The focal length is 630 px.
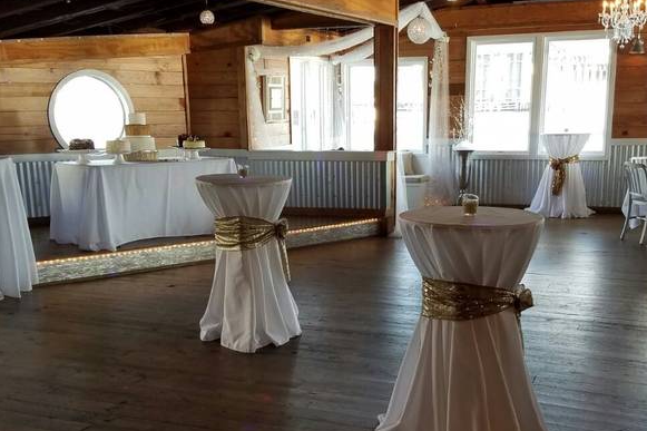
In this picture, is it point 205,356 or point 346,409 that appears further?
point 205,356

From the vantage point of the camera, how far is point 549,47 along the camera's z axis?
953 centimetres

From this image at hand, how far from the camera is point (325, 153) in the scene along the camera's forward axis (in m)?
7.78

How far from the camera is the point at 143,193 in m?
6.29

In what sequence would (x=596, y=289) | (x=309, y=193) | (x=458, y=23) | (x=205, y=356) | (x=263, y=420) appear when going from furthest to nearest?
1. (x=458, y=23)
2. (x=309, y=193)
3. (x=596, y=289)
4. (x=205, y=356)
5. (x=263, y=420)

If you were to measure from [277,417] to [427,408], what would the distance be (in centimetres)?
78

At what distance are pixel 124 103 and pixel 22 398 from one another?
19.1 feet

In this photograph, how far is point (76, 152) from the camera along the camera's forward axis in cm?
764

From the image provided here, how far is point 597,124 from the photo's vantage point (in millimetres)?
9412

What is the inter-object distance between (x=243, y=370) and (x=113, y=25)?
6150 millimetres

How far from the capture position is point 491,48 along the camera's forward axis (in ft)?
32.2

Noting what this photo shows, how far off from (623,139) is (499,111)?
186 cm

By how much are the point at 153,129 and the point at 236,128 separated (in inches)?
43.5

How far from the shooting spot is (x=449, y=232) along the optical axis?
7.57ft

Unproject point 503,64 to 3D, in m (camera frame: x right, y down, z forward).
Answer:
(2.81, -2.36, 9.79)

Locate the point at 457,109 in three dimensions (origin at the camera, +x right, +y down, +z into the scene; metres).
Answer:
(2.12, -1.67, 9.98)

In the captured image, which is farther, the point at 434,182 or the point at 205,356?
the point at 434,182

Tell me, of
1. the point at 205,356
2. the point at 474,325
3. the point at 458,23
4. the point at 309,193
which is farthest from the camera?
the point at 458,23

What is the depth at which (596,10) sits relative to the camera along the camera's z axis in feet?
30.1

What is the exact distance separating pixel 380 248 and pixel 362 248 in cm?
19

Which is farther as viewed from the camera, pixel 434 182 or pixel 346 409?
pixel 434 182

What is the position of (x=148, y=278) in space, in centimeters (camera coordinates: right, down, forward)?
(-152, 56, 562)

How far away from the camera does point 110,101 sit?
8418 mm
